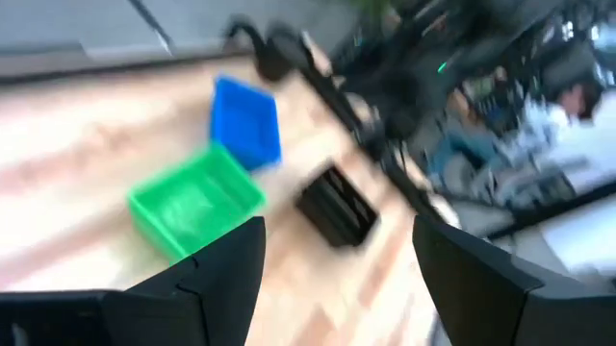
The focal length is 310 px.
The off-center distance of the green basket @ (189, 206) from the gripper centerline is 7 inches left.
Counting only the direction the gripper points, the green basket is ahead of the jaw tips by 13 inches.
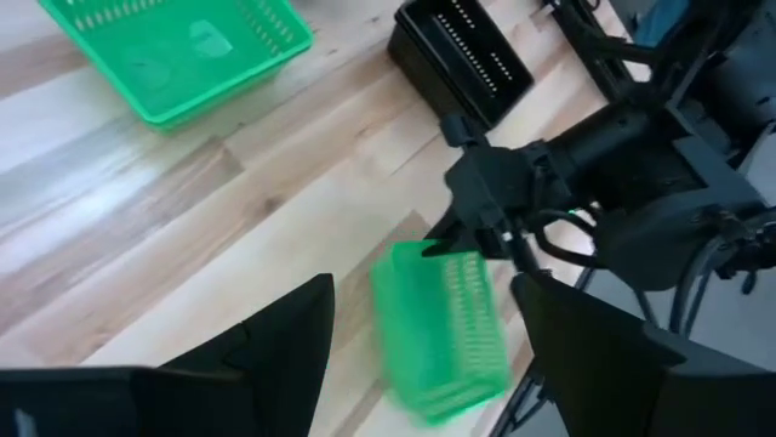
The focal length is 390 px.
The off-center distance of the green basket @ (445, 365) from the gripper centerline is 2 inches right.
Counting only the direction the gripper points, the green basket @ (445, 365) is ahead of the jaw tips by 9 inches.
